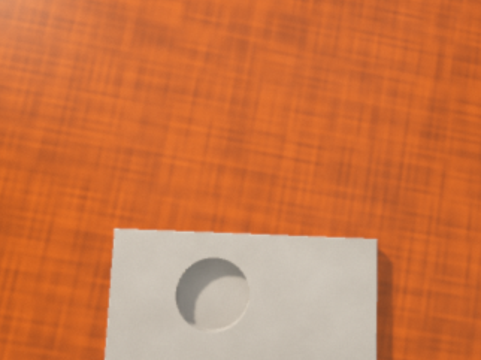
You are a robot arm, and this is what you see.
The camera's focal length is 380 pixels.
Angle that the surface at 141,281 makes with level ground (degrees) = 0 deg
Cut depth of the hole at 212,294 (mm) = 8 millimeters
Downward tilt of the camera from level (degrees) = 80 deg
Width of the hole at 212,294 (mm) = 42 millimeters
